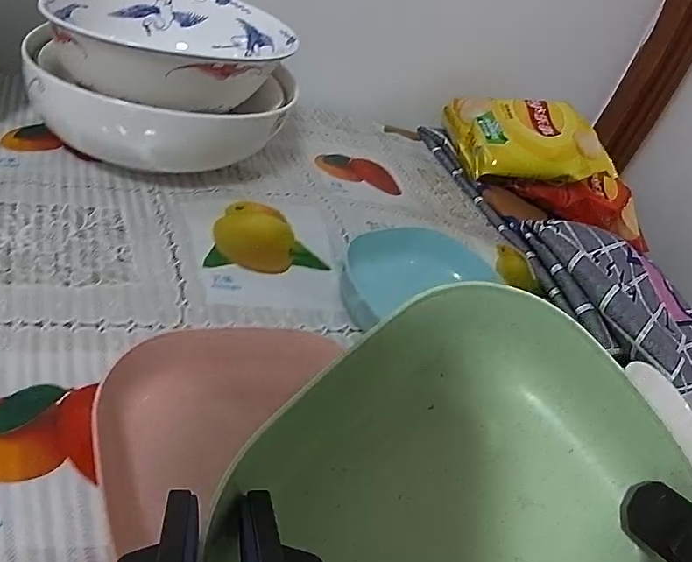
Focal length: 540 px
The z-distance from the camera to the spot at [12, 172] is 29 cm.
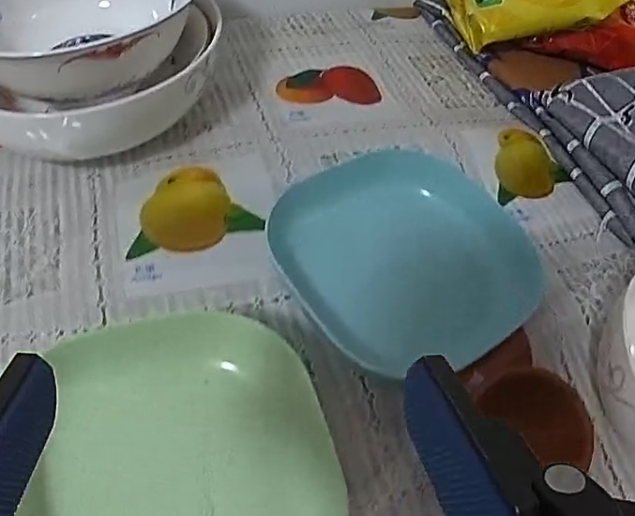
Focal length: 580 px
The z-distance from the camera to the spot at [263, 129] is 39 cm.
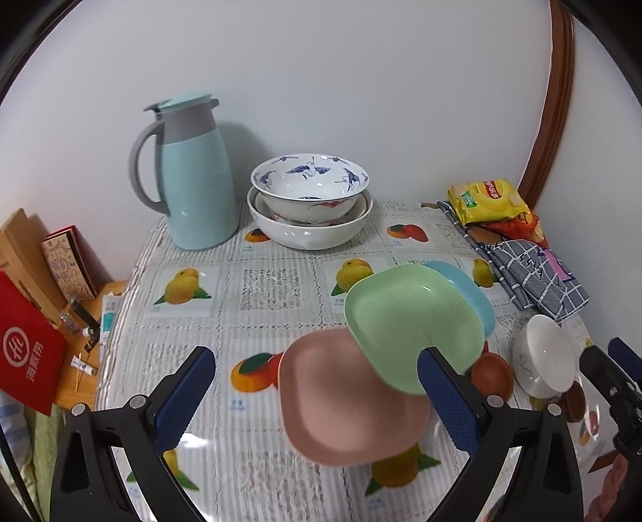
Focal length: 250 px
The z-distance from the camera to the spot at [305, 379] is 24 cm.
